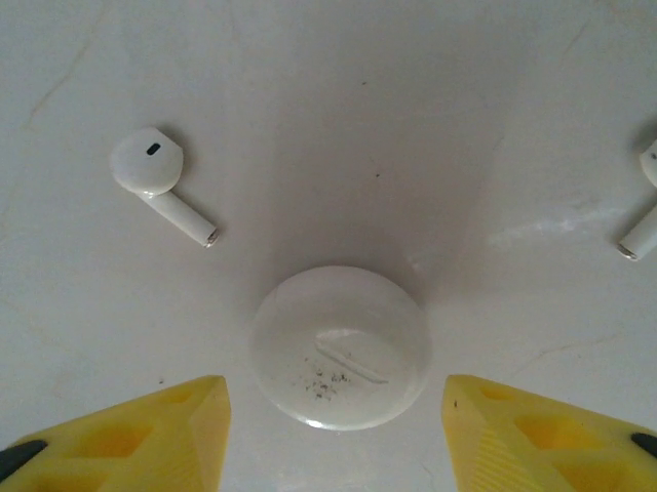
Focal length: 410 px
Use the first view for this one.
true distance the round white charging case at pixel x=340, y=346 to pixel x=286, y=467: 8.1 cm
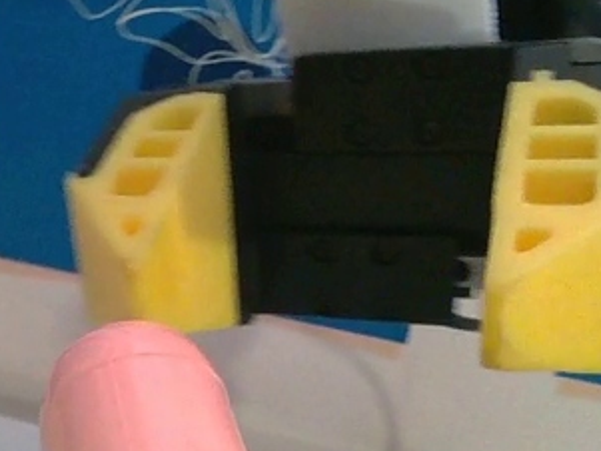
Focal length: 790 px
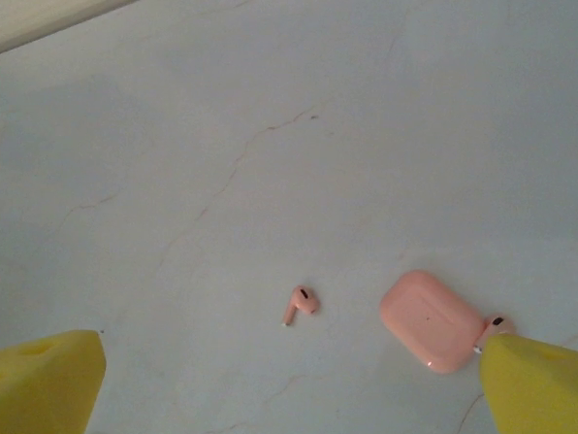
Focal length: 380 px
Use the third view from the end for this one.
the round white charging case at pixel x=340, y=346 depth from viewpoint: 10.1 cm
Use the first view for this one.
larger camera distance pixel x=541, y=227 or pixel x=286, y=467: Pixel x=286, y=467
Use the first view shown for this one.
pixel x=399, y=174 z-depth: 9.8 cm
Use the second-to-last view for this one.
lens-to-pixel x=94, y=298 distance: 14.8 cm
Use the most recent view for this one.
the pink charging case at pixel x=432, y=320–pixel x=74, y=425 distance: 20.3 cm
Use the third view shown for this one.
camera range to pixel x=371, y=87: 31.7 cm
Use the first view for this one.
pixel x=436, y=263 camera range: 10.8 cm
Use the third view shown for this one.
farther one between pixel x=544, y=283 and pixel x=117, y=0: Pixel x=117, y=0
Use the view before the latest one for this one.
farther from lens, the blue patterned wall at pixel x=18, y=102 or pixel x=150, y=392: The blue patterned wall at pixel x=18, y=102
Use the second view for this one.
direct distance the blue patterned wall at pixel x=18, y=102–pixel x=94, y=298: 58.5 cm
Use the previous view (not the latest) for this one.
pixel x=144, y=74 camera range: 67.2 cm
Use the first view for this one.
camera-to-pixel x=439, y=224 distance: 10.3 cm
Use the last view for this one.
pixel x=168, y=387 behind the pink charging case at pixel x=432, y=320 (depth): 8.0 cm
